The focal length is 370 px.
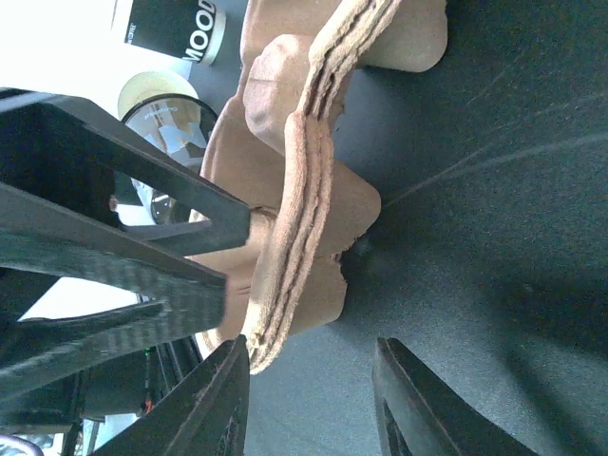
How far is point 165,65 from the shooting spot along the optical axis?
545mm

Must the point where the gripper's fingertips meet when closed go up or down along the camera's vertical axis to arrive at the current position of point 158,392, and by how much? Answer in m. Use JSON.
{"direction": "down", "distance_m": 0.118}

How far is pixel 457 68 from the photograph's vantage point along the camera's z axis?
0.414 feet

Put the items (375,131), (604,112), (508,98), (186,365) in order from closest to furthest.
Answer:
1. (604,112)
2. (508,98)
3. (375,131)
4. (186,365)

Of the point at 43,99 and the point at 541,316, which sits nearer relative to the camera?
the point at 541,316

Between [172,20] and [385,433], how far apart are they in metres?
0.42

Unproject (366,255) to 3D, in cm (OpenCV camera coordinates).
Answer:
(2.7, 1.0, 15.0)

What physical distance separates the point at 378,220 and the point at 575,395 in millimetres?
82

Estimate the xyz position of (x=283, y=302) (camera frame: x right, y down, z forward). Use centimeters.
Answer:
(-0.5, 2.2, 11.1)

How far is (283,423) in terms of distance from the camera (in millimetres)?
180

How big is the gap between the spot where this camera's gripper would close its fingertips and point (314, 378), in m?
0.08

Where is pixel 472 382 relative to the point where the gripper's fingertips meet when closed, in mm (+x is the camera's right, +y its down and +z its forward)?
(46, 10, 8)

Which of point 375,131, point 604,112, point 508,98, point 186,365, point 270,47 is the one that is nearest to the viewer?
point 604,112

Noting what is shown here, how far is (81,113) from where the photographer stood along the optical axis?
12.4 cm

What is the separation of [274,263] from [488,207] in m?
0.07

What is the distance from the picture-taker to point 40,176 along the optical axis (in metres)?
0.13

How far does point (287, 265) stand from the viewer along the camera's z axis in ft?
0.35

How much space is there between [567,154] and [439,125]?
0.04m

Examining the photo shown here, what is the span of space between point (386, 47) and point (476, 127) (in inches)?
1.60

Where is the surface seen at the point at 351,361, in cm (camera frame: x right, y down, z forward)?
(2.1, 5.2, 14.7)

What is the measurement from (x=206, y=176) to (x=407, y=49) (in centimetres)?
10.8

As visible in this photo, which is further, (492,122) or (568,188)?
(492,122)

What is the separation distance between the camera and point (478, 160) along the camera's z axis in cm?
11.4

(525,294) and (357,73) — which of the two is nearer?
(525,294)

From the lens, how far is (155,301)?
3.88 inches

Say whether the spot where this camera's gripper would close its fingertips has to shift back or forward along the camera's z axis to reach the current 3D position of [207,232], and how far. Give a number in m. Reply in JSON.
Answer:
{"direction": "forward", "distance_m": 0.041}

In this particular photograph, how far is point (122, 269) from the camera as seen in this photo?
87 millimetres
